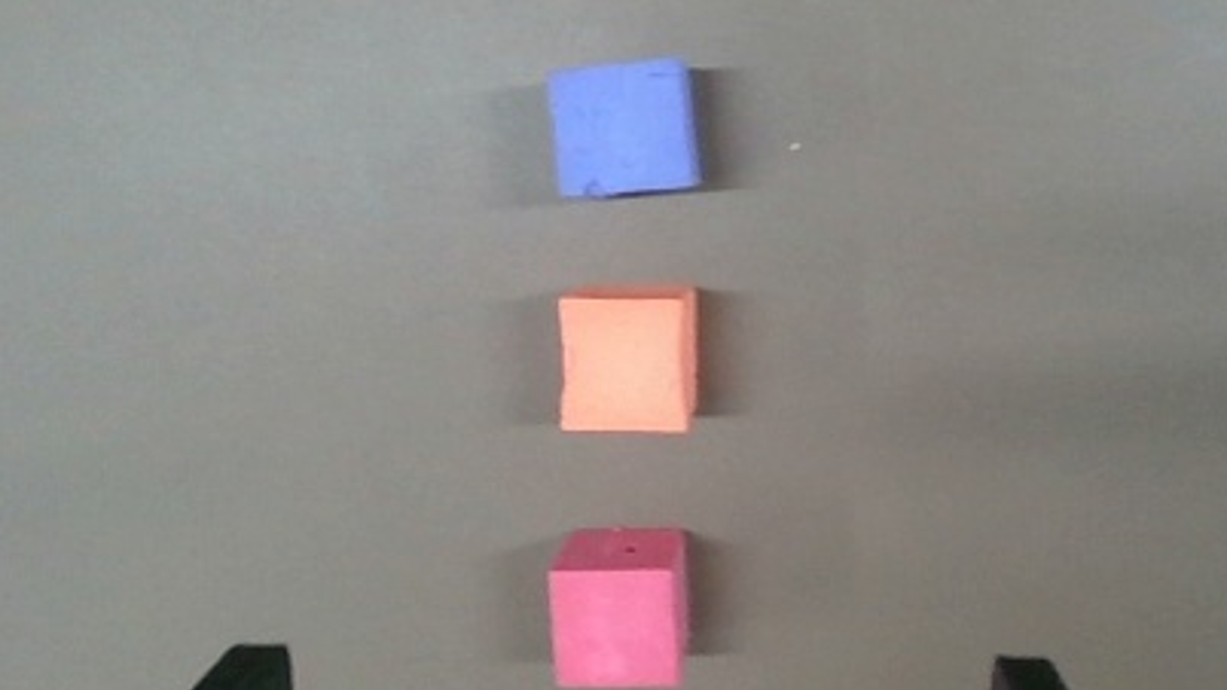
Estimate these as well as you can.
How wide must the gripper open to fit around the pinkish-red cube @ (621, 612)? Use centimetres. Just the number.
6.6
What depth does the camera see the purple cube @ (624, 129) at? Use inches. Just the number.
21.2
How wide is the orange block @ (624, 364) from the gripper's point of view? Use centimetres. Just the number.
6.3
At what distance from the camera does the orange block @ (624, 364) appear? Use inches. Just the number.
21.6
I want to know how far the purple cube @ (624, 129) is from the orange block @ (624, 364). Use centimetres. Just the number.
10.8
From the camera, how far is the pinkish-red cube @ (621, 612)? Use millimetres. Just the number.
566
